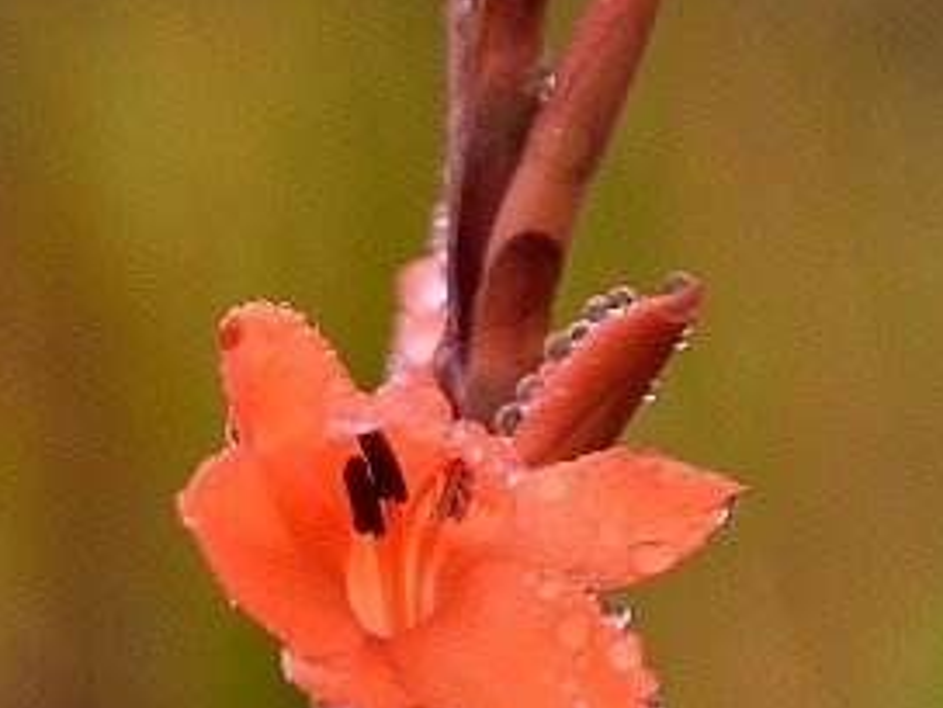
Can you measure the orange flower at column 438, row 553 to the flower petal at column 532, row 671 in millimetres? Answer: It comes to 15 millimetres.
